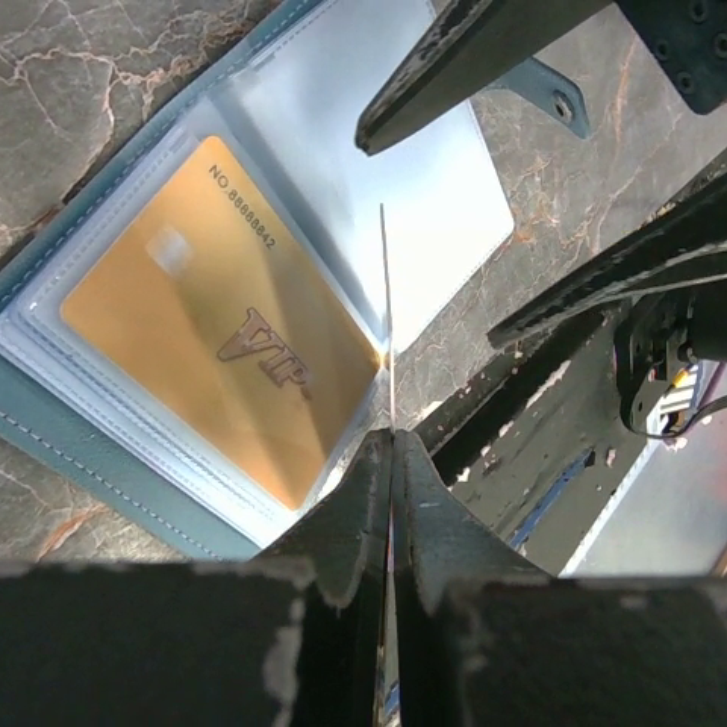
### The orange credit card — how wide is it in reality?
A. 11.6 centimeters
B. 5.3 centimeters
B

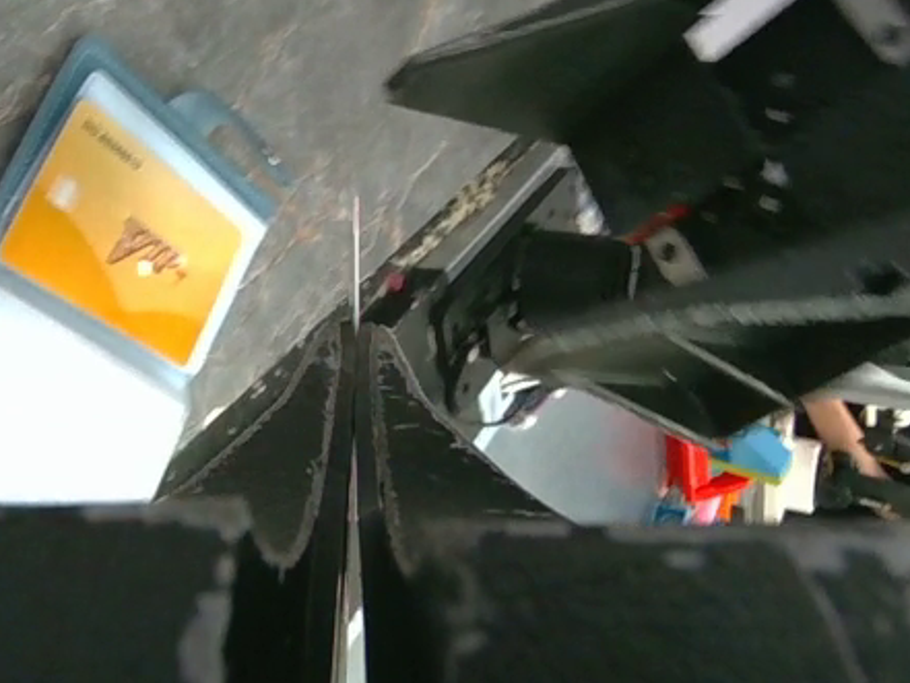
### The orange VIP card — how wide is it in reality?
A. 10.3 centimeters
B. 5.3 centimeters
B

